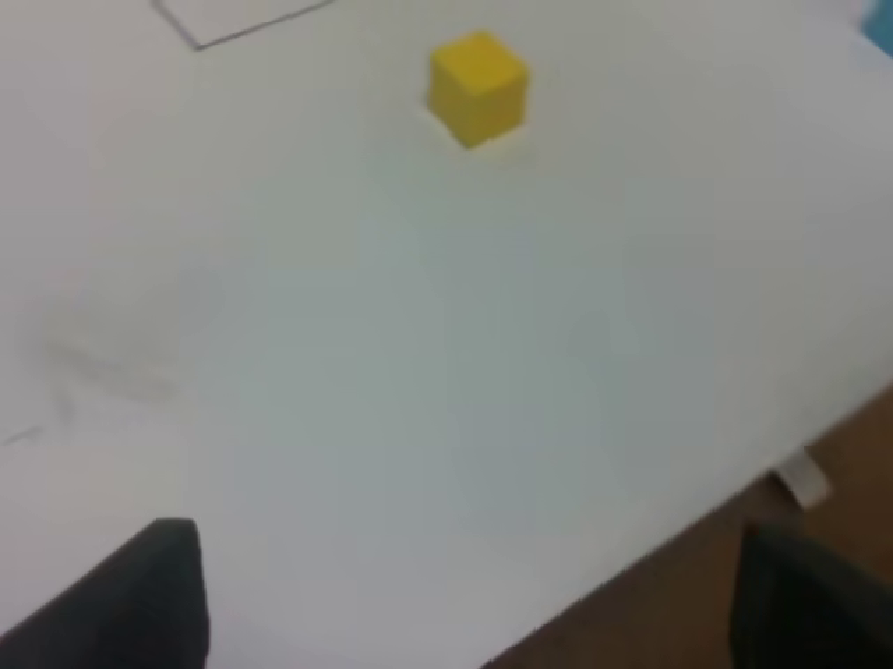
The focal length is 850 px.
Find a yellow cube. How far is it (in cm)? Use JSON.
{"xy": [477, 87], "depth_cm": 44.6}
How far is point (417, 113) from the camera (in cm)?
47.3
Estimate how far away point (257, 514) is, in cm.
34.1
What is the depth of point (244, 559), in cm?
33.1
